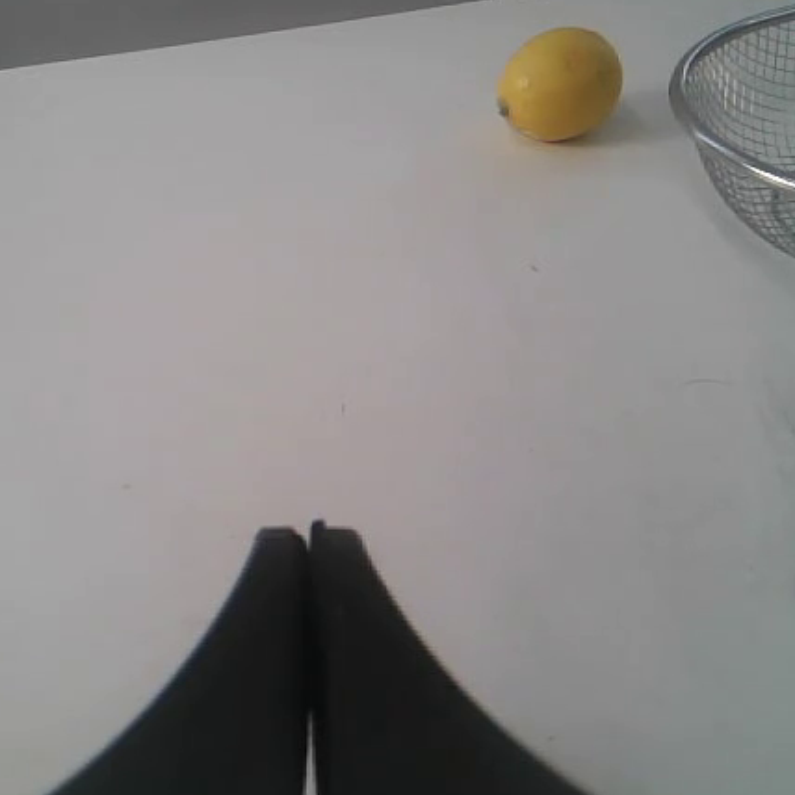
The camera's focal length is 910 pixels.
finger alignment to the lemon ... 133 millimeters right, 37 millimeters up.
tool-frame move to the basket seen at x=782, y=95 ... 229 millimeters right, 32 millimeters up, 351 millimeters forward.
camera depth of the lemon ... 462 millimeters.
